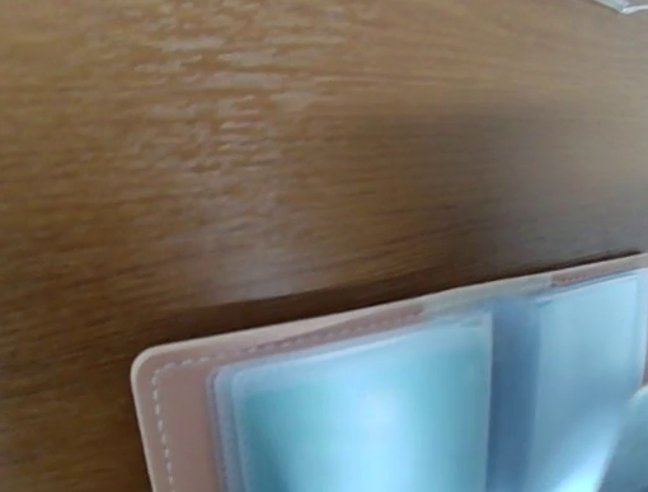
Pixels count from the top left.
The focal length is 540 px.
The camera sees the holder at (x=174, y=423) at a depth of 0.090 m.
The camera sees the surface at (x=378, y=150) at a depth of 0.105 m.
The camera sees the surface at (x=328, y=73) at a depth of 0.100 m.
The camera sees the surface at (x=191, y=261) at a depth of 0.092 m.
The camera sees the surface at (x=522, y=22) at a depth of 0.119 m.
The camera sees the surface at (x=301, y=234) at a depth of 0.100 m.
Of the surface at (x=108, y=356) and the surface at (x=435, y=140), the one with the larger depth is the surface at (x=435, y=140).
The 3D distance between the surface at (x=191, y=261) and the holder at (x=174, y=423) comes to 0.029 m.
